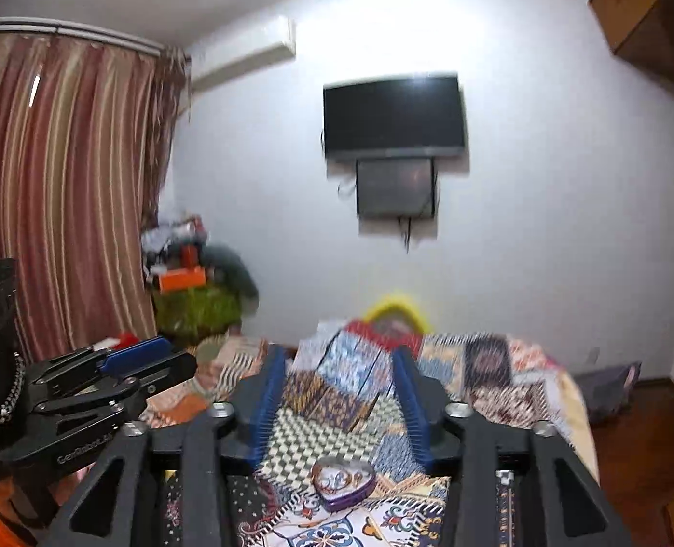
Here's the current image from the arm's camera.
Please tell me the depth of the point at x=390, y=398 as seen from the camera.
0.7 meters

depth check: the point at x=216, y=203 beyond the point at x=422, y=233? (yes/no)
yes

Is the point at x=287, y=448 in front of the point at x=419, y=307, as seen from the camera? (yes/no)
yes

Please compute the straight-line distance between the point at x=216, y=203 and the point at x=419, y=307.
1.5 meters

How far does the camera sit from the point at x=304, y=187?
1.7 meters

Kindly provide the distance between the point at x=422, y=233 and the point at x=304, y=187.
0.7 meters

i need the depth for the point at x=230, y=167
1.8 meters

